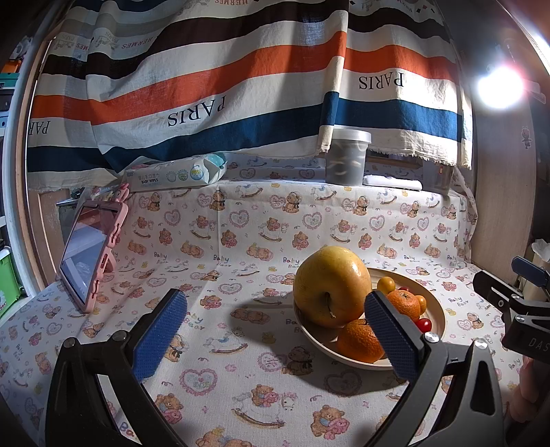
Is the spot at [344, 398] in front of the spot at [265, 261], as seen from the camera? -> Yep.
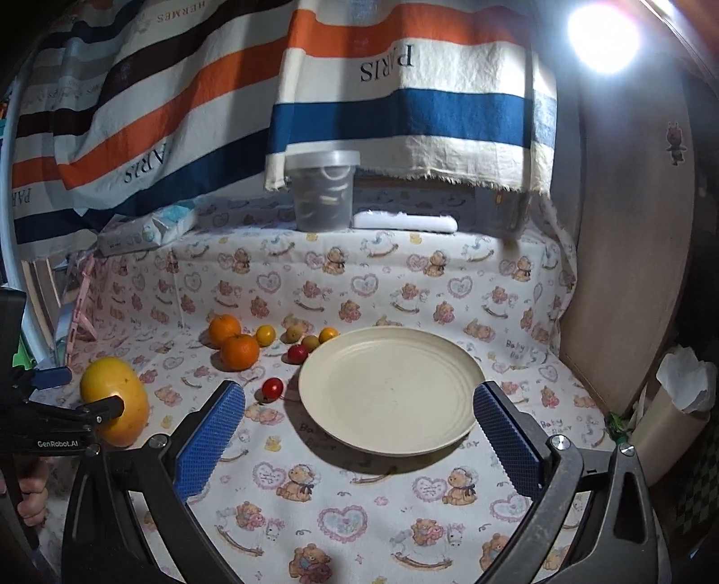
Is the spot at [281, 484] in front of the spot at [434, 304], as seen from the camera? -> Yep.
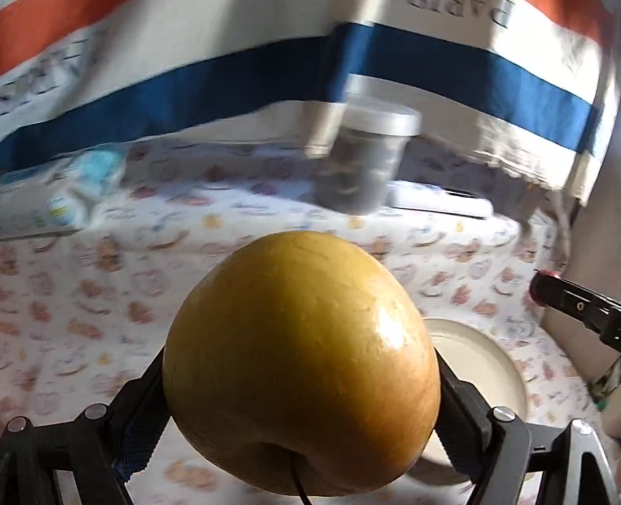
Is the spot at [516, 101] in front of the spot at [361, 370], as seen from the camera? -> Nope.
